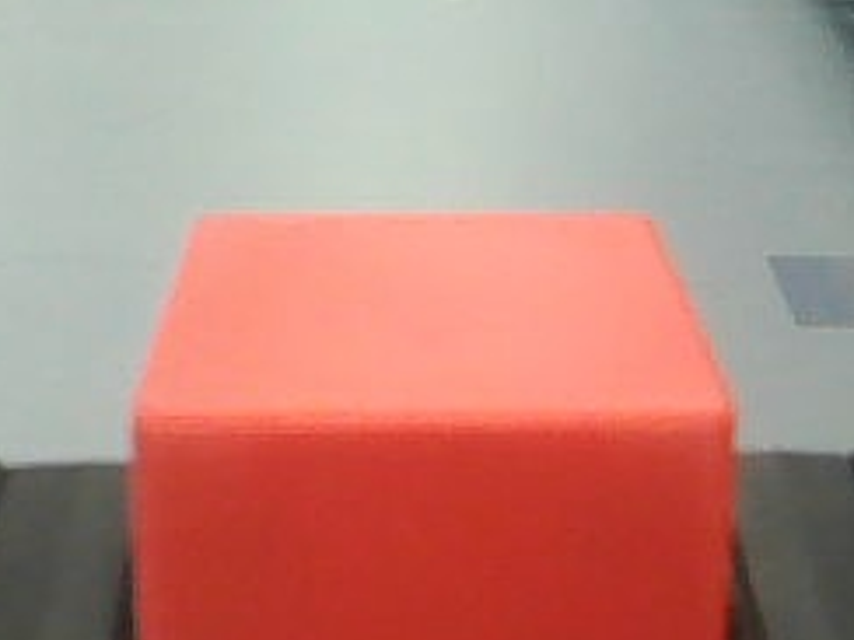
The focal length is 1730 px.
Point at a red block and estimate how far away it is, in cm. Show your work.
Position in the image: (432, 480)
Endpoints: (138, 568), (729, 568)
Size in the image = 729 − 138 = 591 px
Physical size ≈ 3.4 cm
Distance from the camera = focal length × physical size / size in the image = 1730 × 3.4 / 591 = 10.0 cm
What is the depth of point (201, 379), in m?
0.096
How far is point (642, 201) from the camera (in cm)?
200.2
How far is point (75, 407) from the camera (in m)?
1.649
